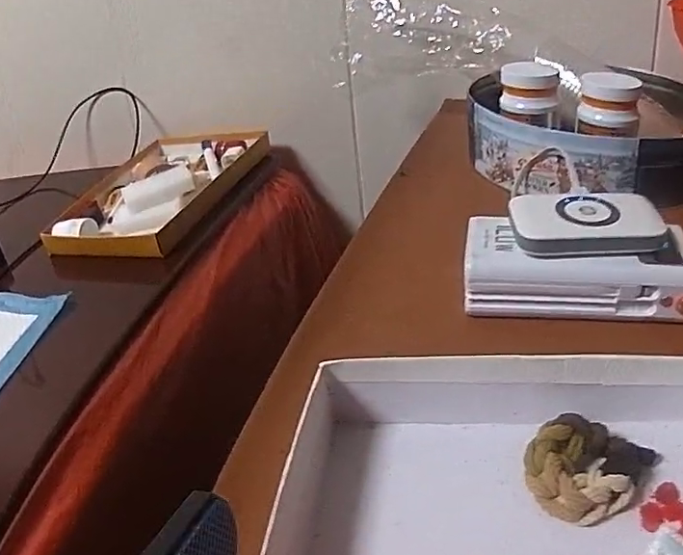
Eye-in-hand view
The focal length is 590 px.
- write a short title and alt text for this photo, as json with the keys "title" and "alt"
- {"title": "cluttered tabletops", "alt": "two surfaces by a pale wall holding open boxes, bottles in a tin, a white device and assorted small items"}
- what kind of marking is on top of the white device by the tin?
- it has a dark ring with a pale round center.
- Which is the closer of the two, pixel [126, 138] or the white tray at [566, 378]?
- the white tray at [566, 378]
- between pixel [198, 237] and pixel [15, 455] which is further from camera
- pixel [198, 237]
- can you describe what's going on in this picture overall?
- it's a cluttered indoor spot with a brown surface on the right and a darker table on the left, with red fabric hanging between them. the brown surface holds a shallow white box with a coil of braided cord, a white device resting on a white box, and a round tin with two white-capped bottles. on the dark table there's a yellow-edged tray full of small odds and ends.
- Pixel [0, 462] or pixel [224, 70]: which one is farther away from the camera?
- pixel [224, 70]
